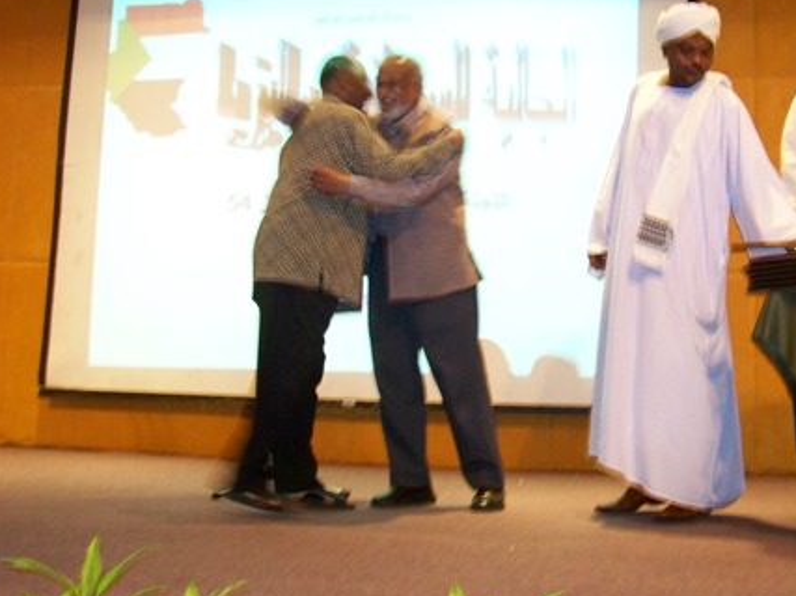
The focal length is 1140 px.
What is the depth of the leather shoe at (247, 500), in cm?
395.0
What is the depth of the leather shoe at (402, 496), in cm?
400.0
